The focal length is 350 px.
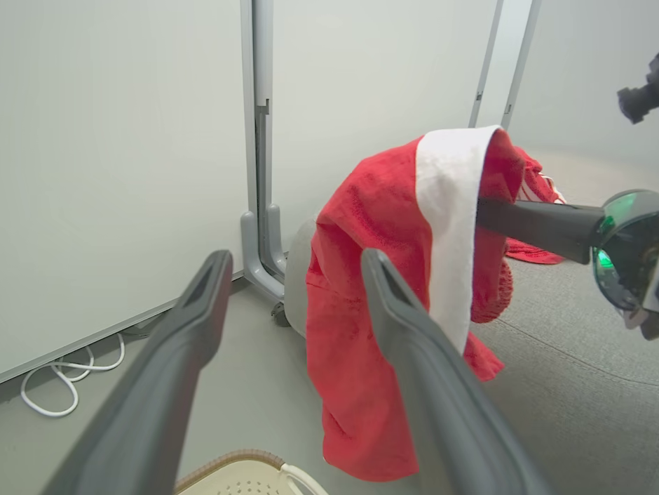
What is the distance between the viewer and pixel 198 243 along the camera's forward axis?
77.0 cm

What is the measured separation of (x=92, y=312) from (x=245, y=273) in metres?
0.366

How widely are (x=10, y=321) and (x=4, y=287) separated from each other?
69 millimetres

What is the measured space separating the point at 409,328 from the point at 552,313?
386 millimetres

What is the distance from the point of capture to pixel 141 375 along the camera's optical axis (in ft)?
0.209

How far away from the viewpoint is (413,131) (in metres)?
1.200

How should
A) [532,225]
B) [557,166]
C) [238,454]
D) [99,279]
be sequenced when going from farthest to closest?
[557,166] > [99,279] > [238,454] > [532,225]

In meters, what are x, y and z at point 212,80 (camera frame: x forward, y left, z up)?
(0.648, 0.229, 0.331)

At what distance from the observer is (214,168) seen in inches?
28.67

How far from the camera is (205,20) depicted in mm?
593

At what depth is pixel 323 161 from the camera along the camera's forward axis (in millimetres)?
961

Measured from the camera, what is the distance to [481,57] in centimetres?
131.5

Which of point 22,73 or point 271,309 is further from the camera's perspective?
point 271,309

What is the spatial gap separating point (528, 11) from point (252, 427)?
152.2 centimetres

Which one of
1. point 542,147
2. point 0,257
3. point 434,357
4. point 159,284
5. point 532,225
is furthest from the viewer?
point 542,147

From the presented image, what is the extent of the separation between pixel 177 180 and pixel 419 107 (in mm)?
859

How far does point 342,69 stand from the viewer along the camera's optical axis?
0.862 m

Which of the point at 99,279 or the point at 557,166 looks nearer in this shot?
the point at 99,279

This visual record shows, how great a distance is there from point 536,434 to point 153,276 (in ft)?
2.311

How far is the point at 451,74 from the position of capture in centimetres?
121.5

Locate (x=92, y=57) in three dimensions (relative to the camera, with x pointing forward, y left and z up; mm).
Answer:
(493, 372, 298)

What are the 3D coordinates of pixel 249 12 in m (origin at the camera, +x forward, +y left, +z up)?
(0.650, 0.157, 0.470)

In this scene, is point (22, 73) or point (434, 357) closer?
point (434, 357)
